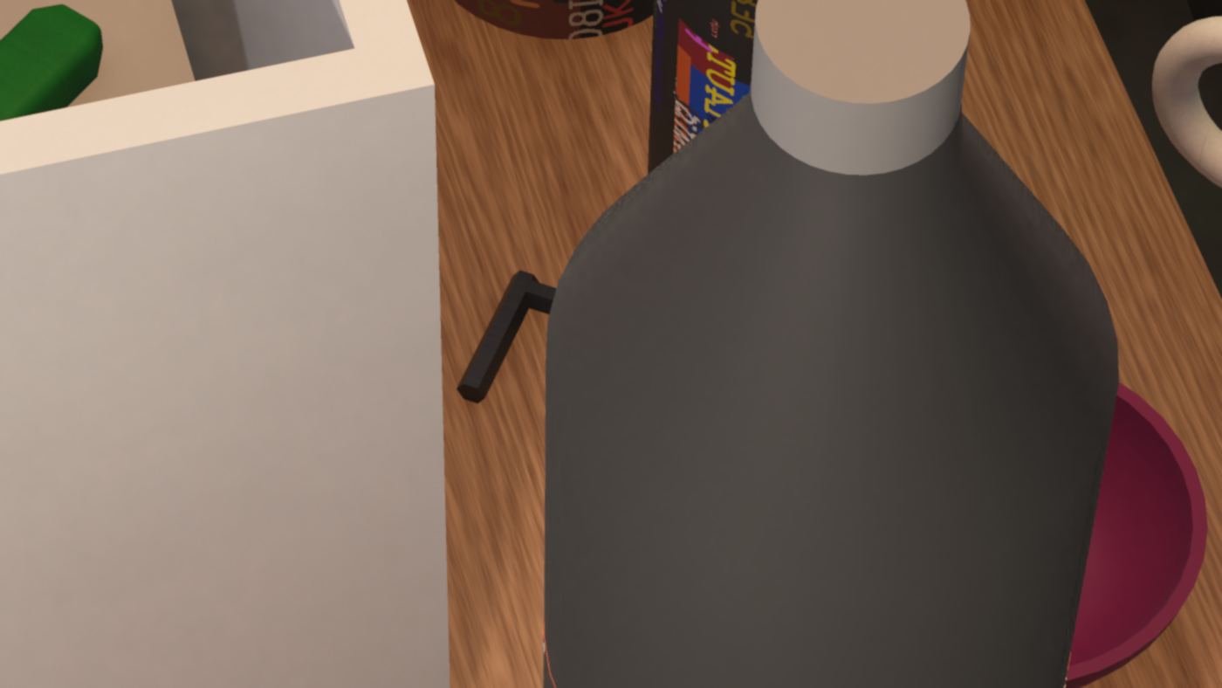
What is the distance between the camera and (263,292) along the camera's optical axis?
779 mm

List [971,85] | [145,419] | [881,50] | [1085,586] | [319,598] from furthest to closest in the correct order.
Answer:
[971,85]
[1085,586]
[319,598]
[145,419]
[881,50]

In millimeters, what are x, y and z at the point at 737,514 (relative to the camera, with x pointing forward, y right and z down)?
(673, 19, 25)

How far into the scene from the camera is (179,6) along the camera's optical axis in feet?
3.36

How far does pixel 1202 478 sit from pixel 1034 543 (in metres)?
0.29

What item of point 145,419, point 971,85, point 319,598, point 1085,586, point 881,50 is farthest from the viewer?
point 971,85

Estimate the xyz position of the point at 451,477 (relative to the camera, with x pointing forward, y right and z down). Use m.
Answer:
(0.968, -0.034, 0.028)

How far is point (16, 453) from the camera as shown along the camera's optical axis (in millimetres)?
797

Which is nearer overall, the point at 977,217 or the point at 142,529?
the point at 977,217

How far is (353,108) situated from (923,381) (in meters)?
0.13

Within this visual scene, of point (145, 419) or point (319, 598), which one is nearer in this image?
point (145, 419)

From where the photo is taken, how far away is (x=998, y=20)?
3.428ft

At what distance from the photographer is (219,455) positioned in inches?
32.04

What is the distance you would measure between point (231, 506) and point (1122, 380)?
0.786 feet

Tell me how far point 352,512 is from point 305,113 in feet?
0.39

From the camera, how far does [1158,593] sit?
0.93 meters

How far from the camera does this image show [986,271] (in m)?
0.66

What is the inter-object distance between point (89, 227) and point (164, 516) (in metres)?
0.09

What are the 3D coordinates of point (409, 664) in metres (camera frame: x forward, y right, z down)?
(0.887, -0.039, 0.062)

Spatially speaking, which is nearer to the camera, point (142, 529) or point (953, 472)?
point (953, 472)

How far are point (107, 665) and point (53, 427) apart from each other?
0.08 metres

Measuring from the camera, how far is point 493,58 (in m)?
1.04

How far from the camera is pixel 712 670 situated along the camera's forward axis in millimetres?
700
